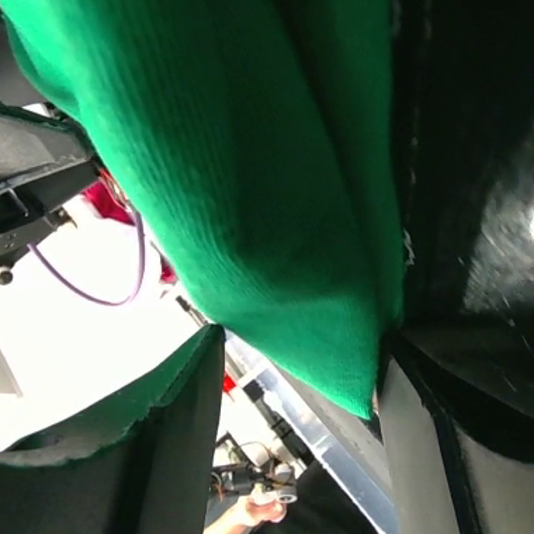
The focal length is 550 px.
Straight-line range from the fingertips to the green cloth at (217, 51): 3.8 inches.
